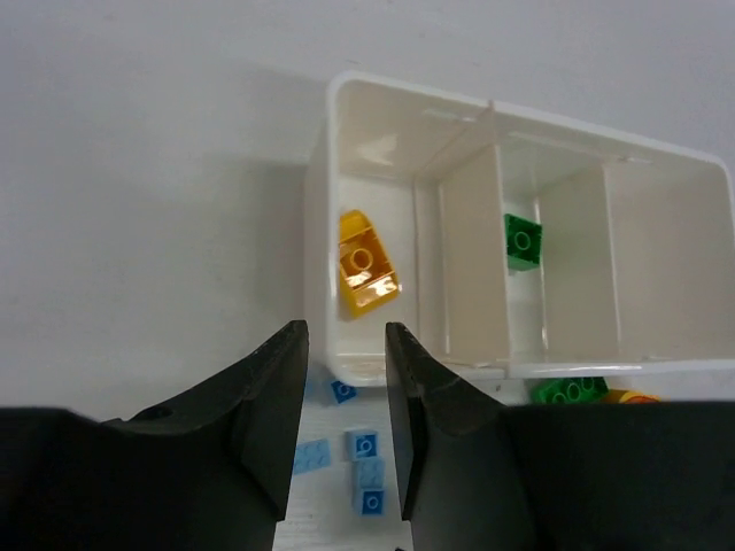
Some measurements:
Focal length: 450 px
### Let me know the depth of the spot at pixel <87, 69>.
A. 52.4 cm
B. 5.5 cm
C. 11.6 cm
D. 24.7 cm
D

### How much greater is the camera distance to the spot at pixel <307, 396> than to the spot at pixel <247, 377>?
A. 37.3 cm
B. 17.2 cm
B

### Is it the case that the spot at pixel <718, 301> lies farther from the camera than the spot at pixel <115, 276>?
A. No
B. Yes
B

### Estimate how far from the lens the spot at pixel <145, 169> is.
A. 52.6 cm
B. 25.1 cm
B

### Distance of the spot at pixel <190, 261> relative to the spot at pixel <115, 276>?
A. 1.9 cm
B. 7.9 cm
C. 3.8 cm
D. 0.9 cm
C

